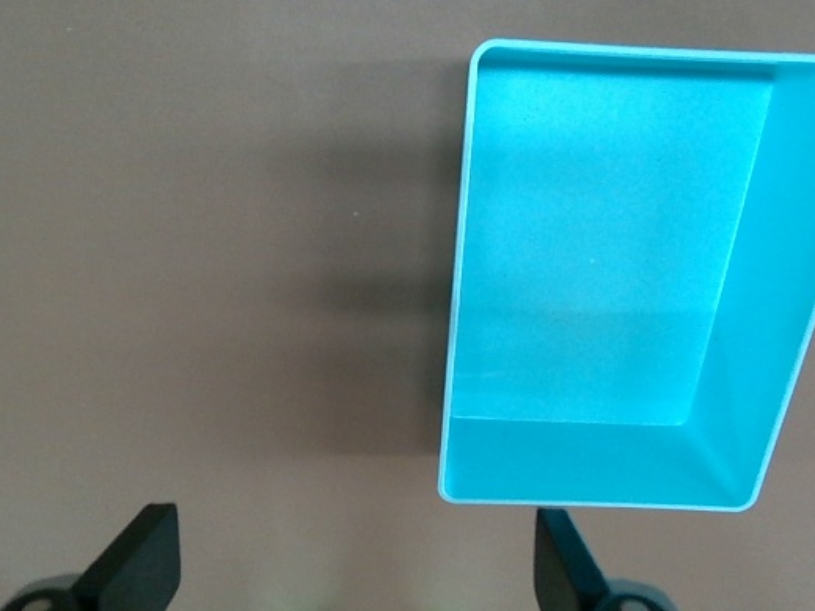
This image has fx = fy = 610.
What lateral correction lines the TCP up with the teal bin at (658,197) (inches)? Count right as positive. +8.3
What's the forward offset of the teal bin at (658,197) from the fingertips along the tool axis (inches)? 12.3
In this wrist-cam shot, should you move up or down to point straight at the teal bin at (658,197)? up
